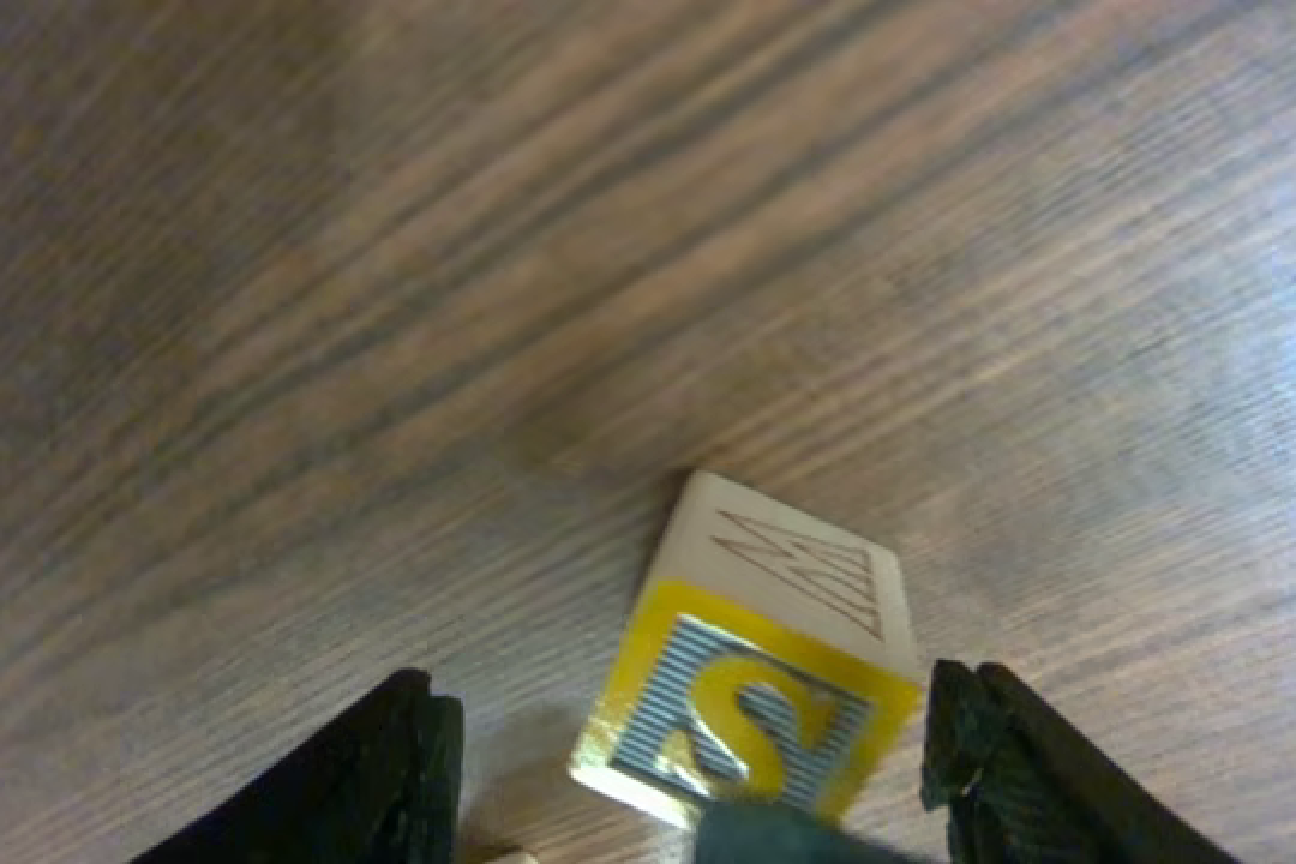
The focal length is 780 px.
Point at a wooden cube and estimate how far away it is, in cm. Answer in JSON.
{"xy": [762, 694], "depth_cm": 8.3}
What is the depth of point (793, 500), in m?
0.108
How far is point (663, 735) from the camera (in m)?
0.087
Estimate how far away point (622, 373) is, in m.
0.107
